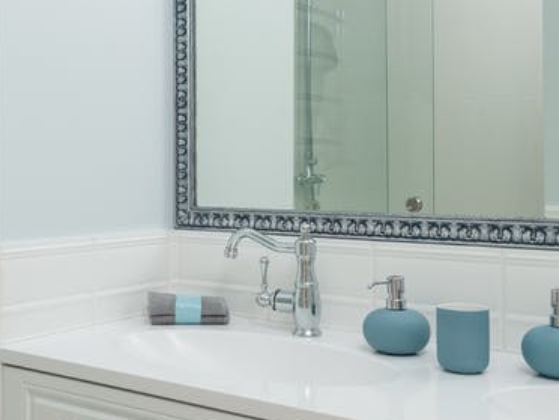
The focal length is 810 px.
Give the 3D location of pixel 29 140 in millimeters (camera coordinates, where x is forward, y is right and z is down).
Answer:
(1363, -435, -120)

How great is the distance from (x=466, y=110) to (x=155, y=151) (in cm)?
62

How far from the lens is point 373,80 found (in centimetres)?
152

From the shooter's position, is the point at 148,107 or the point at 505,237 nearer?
the point at 505,237

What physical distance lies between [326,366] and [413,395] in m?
0.29

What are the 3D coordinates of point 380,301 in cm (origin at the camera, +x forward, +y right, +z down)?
(144, 17, 16)

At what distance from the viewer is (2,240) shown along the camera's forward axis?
1313 mm

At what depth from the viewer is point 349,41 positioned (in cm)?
155

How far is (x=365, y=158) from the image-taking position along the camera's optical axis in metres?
1.51

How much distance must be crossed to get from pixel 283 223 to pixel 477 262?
381 millimetres

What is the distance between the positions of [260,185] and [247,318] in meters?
0.26

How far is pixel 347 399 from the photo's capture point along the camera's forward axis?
1.03 metres

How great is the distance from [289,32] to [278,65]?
69mm

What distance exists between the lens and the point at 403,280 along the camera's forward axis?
4.36ft

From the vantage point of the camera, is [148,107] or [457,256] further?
[148,107]

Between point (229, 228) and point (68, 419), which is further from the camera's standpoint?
point (229, 228)

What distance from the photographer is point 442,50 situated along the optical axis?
1.44 metres

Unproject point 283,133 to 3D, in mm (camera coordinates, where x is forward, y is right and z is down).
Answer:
(1617, 2, -155)

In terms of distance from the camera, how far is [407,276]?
1.41m

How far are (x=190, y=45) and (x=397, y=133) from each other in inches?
18.6

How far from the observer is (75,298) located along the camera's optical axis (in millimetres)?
1448
